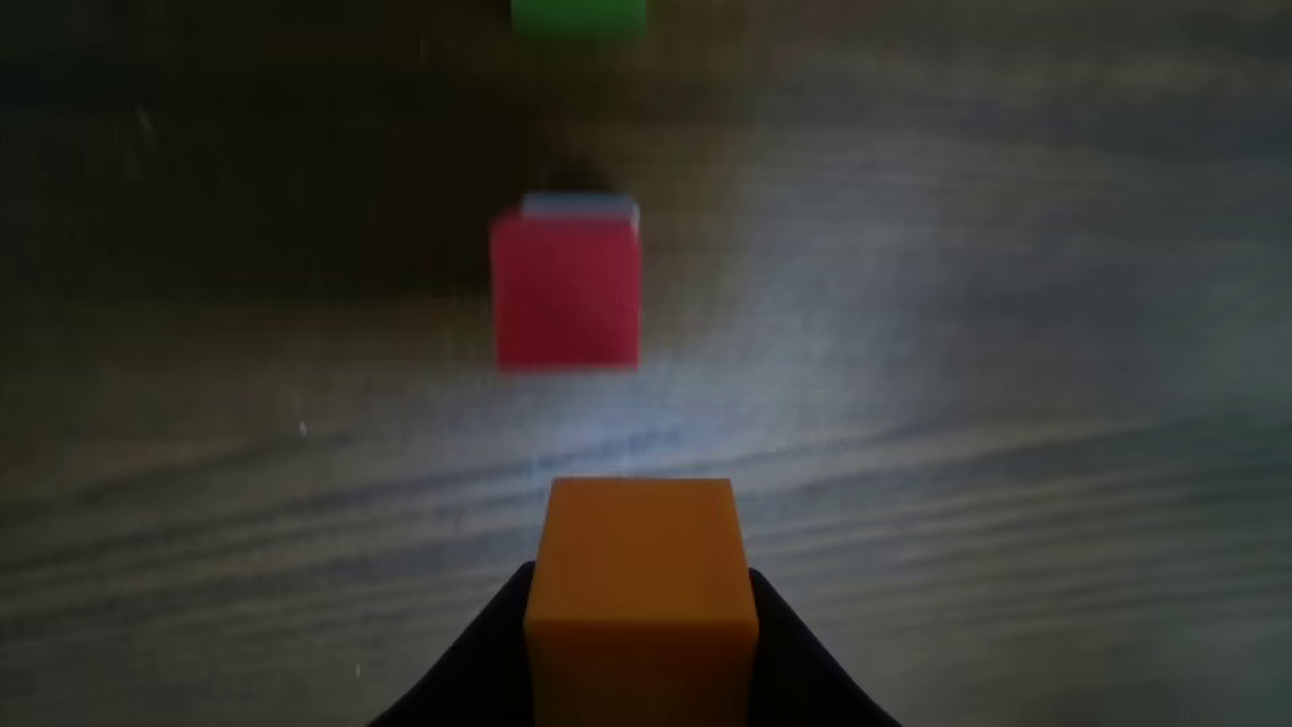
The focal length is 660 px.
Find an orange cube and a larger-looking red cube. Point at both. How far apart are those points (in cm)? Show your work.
Orange cube: pixel (638, 616), depth ≈ 7.1 cm
Larger-looking red cube: pixel (568, 259), depth ≈ 10.8 cm
Offset across the image ≈ 4.6 cm
Depth offset = 10.8 - 7.1 = 3.7 cm
Total distance = √(offset across the image² + depth offset²) = √(4.6² + 3.7²) = 5.9 cm
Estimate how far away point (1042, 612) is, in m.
0.215
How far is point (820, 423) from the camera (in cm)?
18.4
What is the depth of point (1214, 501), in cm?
20.5
